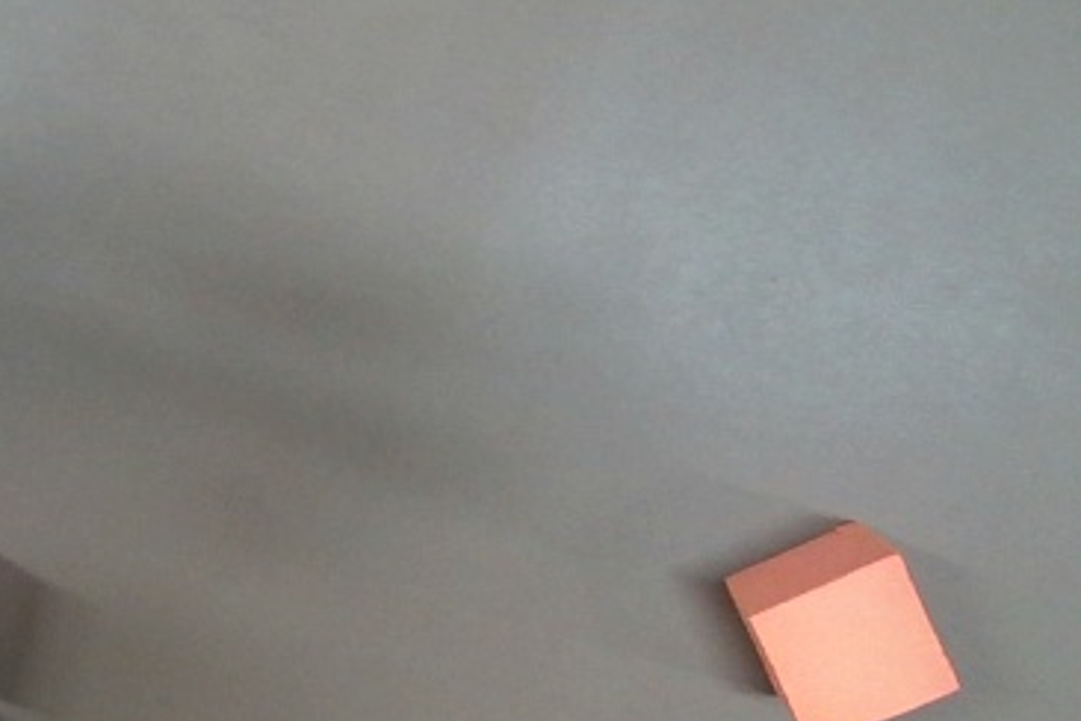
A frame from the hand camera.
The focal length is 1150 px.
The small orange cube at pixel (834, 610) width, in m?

0.064

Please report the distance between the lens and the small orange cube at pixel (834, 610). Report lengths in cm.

43.9

